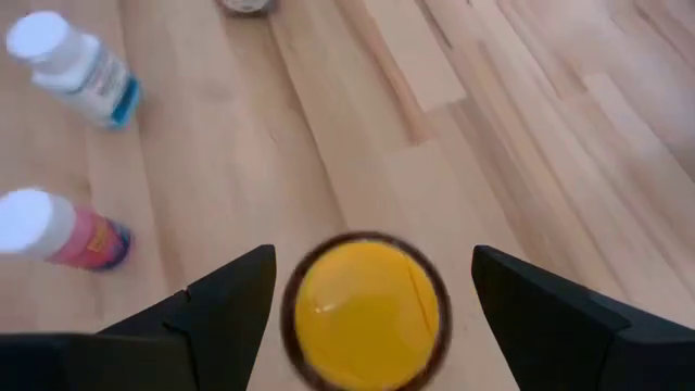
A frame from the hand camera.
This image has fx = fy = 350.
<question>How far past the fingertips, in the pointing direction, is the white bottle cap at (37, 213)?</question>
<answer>Estimated 0.083 m.</answer>
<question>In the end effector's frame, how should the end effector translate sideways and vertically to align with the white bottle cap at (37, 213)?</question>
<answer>It's 0.182 m to the left and 0.020 m down in the gripper's frame.</answer>
